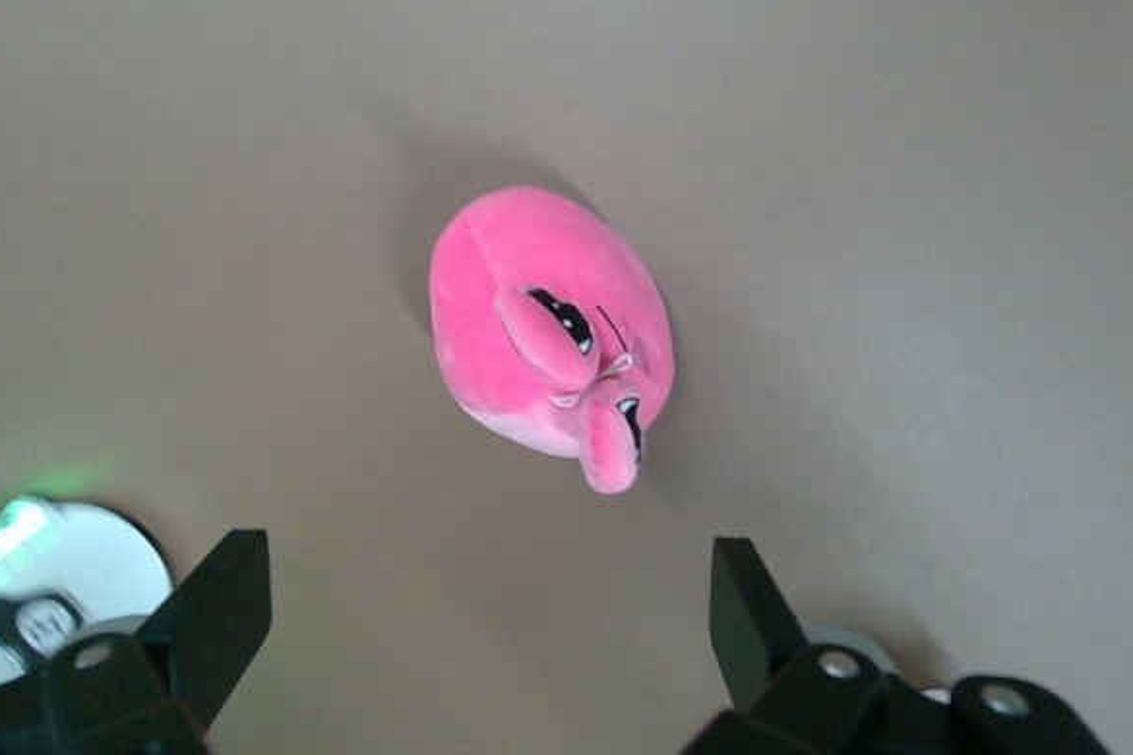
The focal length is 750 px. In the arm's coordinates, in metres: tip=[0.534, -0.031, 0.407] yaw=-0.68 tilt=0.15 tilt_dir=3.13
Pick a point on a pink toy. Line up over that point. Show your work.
Pink toy: at (552, 330)
Where the gripper would land: (568, 347)
Offset right in the picture ≈ -0.007 m
Offset up in the picture ≈ 0.007 m
Picture right, in the arm's axes = (cos(yaw), sin(yaw)) = (cos(-0.68), sin(-0.68)) = (0.778, -0.629)
Picture up, in the arm's axes = (-sin(yaw), cos(yaw)) = (0.629, 0.778)
Move = offset right × picture right + offset up × picture up = -0.007 × (0.778, -0.629) + 0.007 × (0.629, 0.778) = (-0.001, 0.010) m
Goal = tip + move = (0.534, -0.031) + (-0.001, 0.010) = (0.533, -0.021) m
Length of the move = √((-0.001)² + 0.010²) = 0.010 m
Lined up before the move (within 0.02 m)? 0.010 < 0.02, so yes
